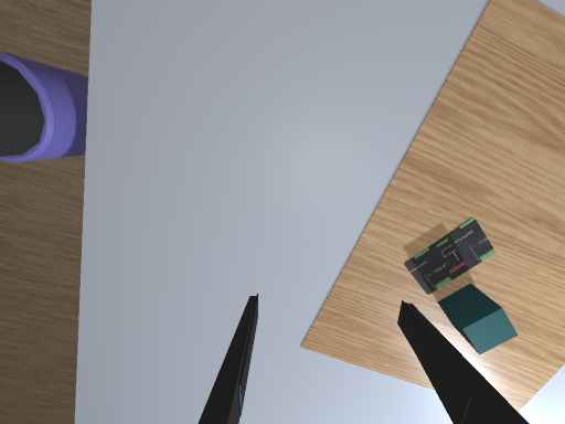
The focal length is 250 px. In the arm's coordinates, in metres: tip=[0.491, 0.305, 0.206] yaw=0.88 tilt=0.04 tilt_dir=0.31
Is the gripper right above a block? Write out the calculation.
Block: pixel (478, 318)
Going straight down, the gripper lands at: (301, 209)
Offset right in the image ≈ 0.181 m
Offset up in the image ≈ -0.097 m
Image right, in the arm's axes = (cos(yaw), sin(yaw)) = (cos(0.88), sin(0.88)) = (0.637, 0.771)
Image up, in the arm's axes = (-sin(yaw), cos(yaw)) = (-0.771, 0.637)
Move = offset right · image right + offset up · image up = 0.181 · (0.637, 0.771) + (-0.097) · (-0.771, 0.637) = (0.190, 0.078) m
Target = tip + move = (0.491, 0.305) + (0.190, 0.078) = (0.681, 0.383) m
Length of the move = √(0.190² + 0.078²) = 0.205 m
Lined up (within 0.02 m)? 0.205 ≥ 0.02, so no
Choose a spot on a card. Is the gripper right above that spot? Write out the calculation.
Card: pixel (450, 256)
Going straight down, the gripper lands at: (301, 209)
Offset right in the image ≈ 0.169 m
Offset up in the image ≈ -0.049 m
Image right, in the arm's axes = (cos(yaw), sin(yaw)) = (cos(0.88), sin(0.88)) = (0.637, 0.771)
Image up, in the arm's axes = (-sin(yaw), cos(yaw)) = (-0.771, 0.637)
Move = offset right · image right + offset up · image up = 0.169 · (0.637, 0.771) + (-0.049) · (-0.771, 0.637) = (0.145, 0.099) m
Target = tip + move = (0.491, 0.305) + (0.145, 0.099) = (0.636, 0.404) m
Length of the move = √(0.145² + 0.099²) = 0.176 m
Lined up (within 0.02 m)? 0.176 ≥ 0.02, so no
